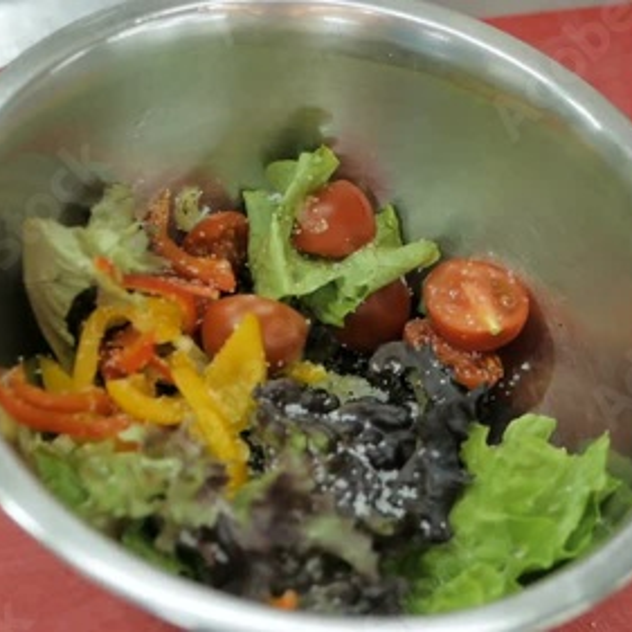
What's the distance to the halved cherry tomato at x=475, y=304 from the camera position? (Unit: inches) approximately 22.9in
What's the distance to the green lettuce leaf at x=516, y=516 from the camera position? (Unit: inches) approximately 20.8in
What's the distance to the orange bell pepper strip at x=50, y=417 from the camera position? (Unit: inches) approximately 20.6in
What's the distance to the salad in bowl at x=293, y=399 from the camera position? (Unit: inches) approximately 21.4in
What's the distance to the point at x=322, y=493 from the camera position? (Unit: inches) approximately 20.2in
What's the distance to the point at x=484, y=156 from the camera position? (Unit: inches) approximately 23.4in
